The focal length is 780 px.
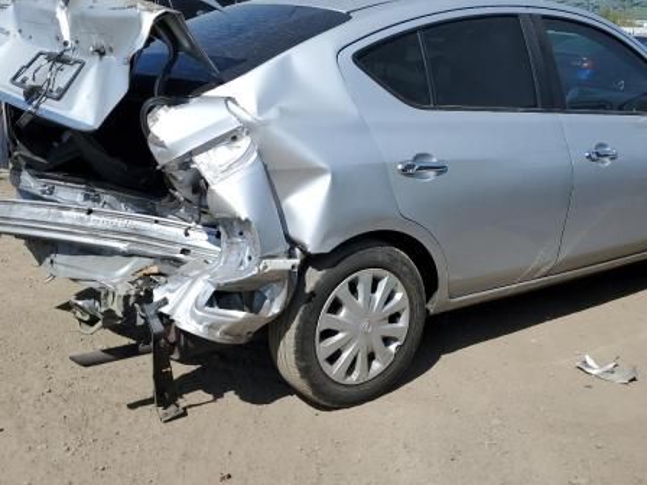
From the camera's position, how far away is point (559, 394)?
386 cm

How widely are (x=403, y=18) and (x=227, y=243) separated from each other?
4.63ft

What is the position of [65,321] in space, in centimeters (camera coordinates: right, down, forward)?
(-146, 45, 454)

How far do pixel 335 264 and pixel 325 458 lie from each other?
81cm

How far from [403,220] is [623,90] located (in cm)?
193

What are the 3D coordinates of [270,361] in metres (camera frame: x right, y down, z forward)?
(-0.28, 0.63, 4.16)

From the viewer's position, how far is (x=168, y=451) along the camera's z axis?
3325 mm

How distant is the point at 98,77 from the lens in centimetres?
309

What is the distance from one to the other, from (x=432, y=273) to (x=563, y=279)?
1.05 meters

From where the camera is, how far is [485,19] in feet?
13.0

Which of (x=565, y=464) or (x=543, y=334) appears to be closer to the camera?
(x=565, y=464)

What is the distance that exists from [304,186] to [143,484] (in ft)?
4.36

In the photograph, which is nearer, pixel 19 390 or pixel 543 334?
pixel 19 390

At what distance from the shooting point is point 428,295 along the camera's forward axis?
12.9 feet

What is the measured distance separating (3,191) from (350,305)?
4277 mm

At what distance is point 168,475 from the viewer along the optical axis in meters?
3.17

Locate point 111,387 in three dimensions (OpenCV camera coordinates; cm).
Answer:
(-102, 70, 384)

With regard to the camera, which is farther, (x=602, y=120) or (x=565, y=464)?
(x=602, y=120)

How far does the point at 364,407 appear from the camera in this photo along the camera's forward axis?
3.68 metres

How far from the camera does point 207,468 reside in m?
3.21

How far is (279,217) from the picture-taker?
3124mm
